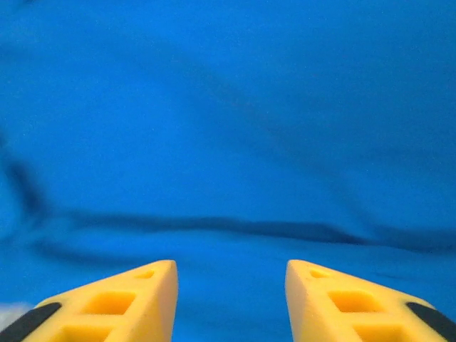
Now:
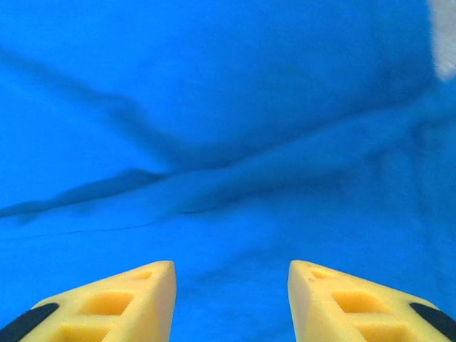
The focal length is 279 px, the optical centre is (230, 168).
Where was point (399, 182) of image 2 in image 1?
out of view
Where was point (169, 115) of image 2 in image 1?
[367, 197]
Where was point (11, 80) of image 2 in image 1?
[248, 131]
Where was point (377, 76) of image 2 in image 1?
out of view
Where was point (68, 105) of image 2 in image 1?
[285, 162]
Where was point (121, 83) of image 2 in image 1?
[335, 163]
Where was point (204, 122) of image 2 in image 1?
[394, 211]
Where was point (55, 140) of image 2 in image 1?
[265, 182]
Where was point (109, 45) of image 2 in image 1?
[334, 135]
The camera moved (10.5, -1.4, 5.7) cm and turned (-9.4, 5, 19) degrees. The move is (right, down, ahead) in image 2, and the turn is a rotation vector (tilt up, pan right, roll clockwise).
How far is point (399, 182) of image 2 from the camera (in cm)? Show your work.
Match in image 1: out of view, so can't triangulate
Estimated depth ≈ 12.0 cm
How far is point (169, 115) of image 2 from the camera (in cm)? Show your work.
Match in image 1: (367, 197)
Lens distortion: small
With the camera's turn undone = (367, 197) rotated by (9.4, -5, -19) degrees = (334, 111)
Shift in x = 334 − 169 = 165 px
Pixels from centre = 334 − 230 = 104 px
Depth = (focal length × move right − pixels from centre × move ahead) ÷ shift = (279 × 10.5 − 104 × 5.7) ÷ 165 = (2929.5 − 592.8) ÷ 165 = 2336.7 ÷ 165 = 14.2 cm
